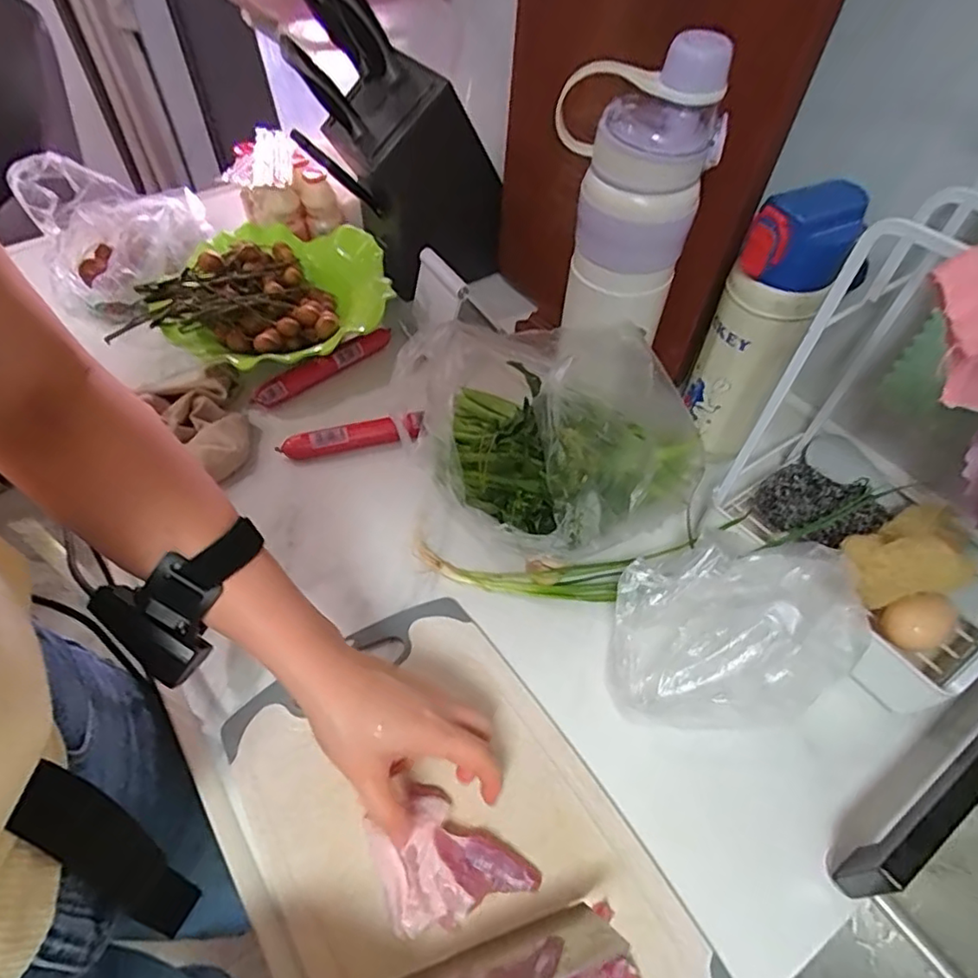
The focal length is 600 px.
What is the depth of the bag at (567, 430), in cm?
51.0
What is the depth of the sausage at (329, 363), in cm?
63.7
